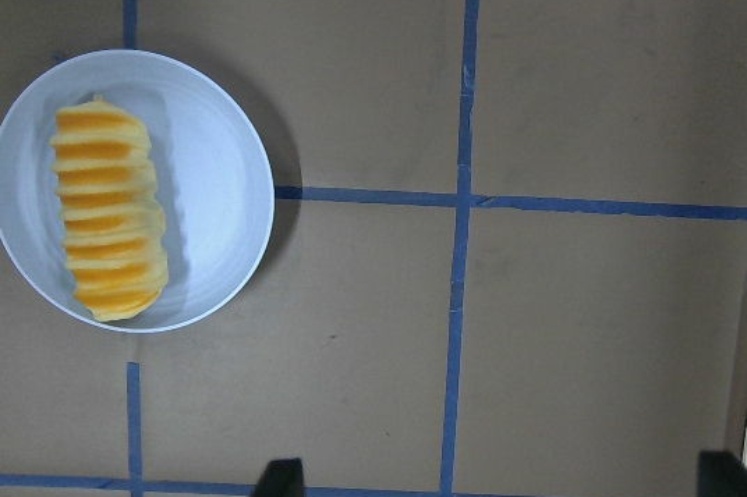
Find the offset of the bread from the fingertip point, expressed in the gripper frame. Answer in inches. Left: 9.5 inches, up: 1.7 inches, forward: 11.2 inches
